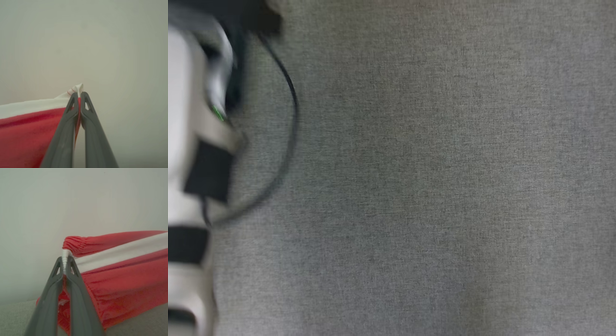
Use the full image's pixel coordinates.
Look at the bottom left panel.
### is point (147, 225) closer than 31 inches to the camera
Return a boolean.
True

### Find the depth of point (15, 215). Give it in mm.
The camera is 244 millimetres from point (15, 215).

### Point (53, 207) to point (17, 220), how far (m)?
0.093 metres or so.

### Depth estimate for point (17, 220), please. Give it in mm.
250 millimetres or so.

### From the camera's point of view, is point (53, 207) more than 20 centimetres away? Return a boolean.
True

